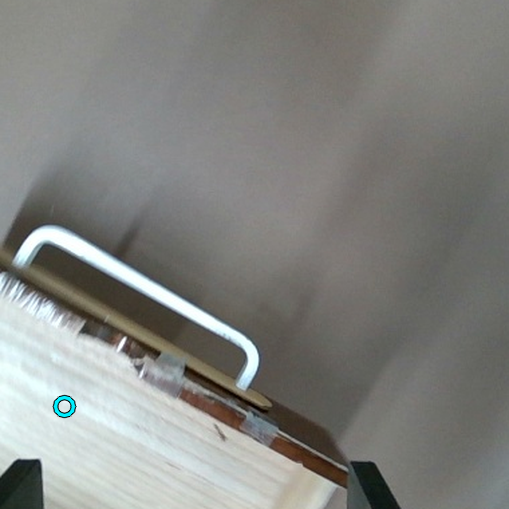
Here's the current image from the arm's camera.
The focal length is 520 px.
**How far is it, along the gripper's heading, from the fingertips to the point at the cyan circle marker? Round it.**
That'd be 19cm.

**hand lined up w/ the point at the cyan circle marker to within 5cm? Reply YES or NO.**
NO

